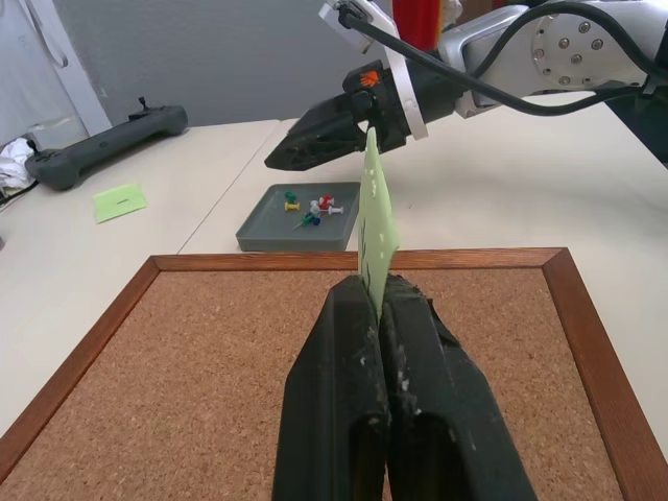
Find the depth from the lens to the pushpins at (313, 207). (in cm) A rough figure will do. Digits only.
36
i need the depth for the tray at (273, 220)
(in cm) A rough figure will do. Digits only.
36
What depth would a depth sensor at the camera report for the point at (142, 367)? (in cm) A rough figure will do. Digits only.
23
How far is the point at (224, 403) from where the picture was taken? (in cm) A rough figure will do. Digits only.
20
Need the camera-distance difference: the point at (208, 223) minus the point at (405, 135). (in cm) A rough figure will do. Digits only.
9
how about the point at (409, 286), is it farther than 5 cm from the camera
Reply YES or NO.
YES.
